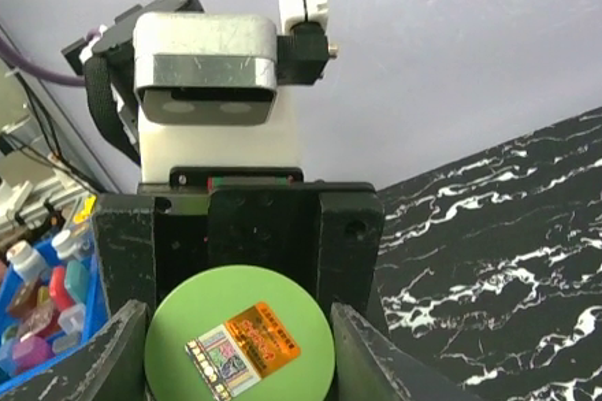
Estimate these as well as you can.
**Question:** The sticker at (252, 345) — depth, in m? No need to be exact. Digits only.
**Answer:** 0.13

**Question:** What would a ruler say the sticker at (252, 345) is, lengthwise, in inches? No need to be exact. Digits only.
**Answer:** 1

